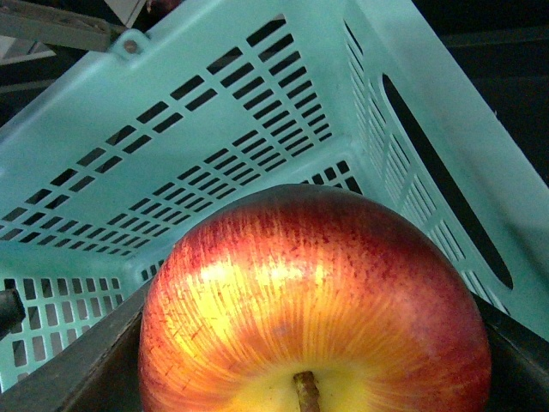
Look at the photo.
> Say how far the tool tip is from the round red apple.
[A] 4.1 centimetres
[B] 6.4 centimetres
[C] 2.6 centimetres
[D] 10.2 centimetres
A
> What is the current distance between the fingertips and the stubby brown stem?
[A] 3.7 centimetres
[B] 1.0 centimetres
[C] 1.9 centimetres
A
